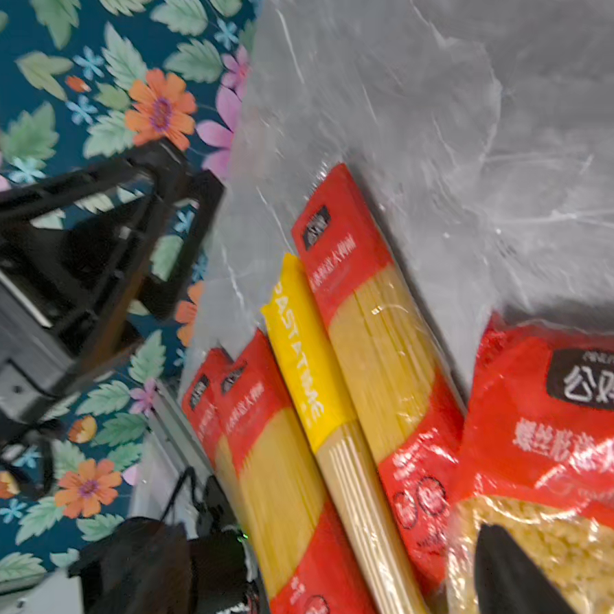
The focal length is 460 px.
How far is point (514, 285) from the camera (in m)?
0.286
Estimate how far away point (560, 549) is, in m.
0.197
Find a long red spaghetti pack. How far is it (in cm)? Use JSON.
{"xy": [404, 396], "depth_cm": 31.3}
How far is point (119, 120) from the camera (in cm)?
59.3
